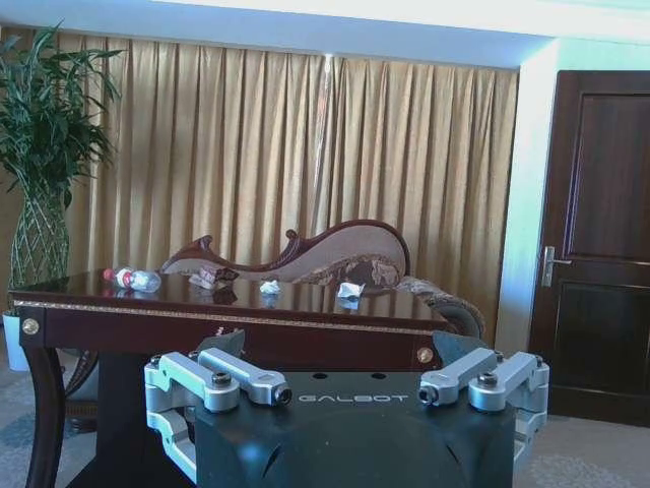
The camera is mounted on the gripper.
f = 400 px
### Is pixel (604, 96) nearer than 1 m to the camera or not? Yes or no?
no

### How far does pixel (413, 115) sit from the bottle located at (133, 280) (meters)? A rough figure will do.
About 2.7 m.

### Say which is more distant from the camera: the bottle located at (133, 280) or pixel (37, 196).
My answer is pixel (37, 196).

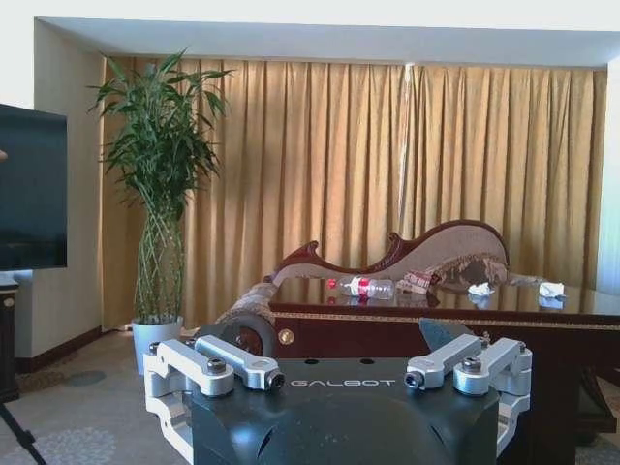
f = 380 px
### Is pixel (58, 269) nearer than 4 m to the camera or not? Yes or no?
yes

### How far does pixel (242, 280) sit from the bottle located at (370, 287) (meters)? A rough figure will do.
About 2.3 m.

### Say which is more distant from the camera: the bottle located at (370, 287) or pixel (154, 131).
My answer is pixel (154, 131).

